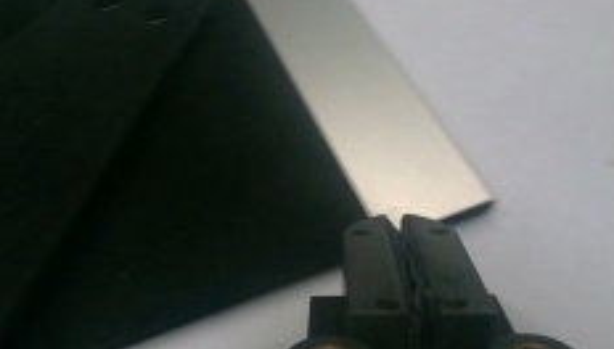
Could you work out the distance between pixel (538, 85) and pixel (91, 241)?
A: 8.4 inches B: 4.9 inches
B: 4.9 inches

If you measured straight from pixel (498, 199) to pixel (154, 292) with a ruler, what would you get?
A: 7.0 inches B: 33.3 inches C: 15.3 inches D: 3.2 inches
D: 3.2 inches

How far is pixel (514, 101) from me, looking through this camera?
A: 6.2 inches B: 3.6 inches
A: 6.2 inches

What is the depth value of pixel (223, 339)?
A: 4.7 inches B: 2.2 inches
A: 4.7 inches

